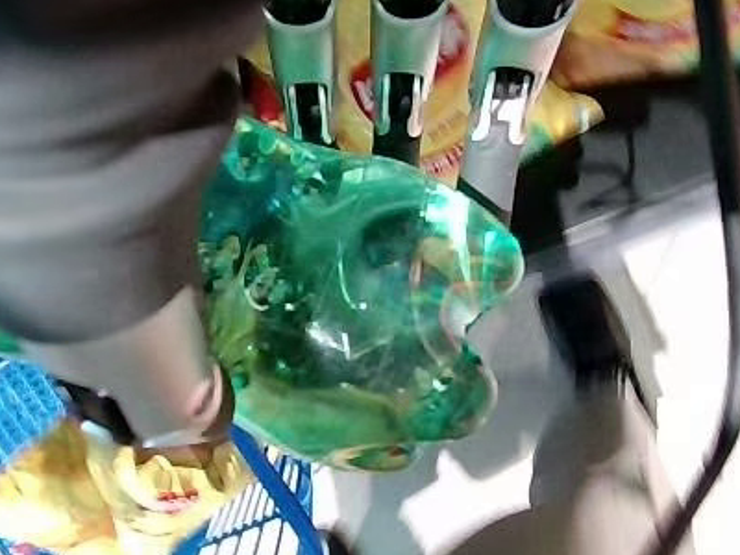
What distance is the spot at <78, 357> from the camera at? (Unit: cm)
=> 7.5 centimetres
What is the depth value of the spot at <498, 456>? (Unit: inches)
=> 26.6 inches
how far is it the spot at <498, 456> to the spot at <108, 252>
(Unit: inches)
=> 26.3 inches
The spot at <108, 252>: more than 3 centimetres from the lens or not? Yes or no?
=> yes
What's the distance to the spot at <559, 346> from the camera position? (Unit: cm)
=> 66.0 centimetres
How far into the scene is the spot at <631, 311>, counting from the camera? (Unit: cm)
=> 63.8 centimetres
